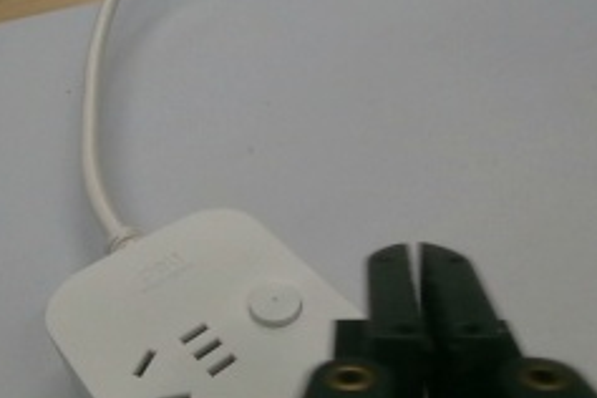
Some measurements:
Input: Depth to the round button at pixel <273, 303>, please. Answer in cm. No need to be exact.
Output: 15 cm
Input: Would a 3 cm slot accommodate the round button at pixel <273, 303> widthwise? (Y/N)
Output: Y
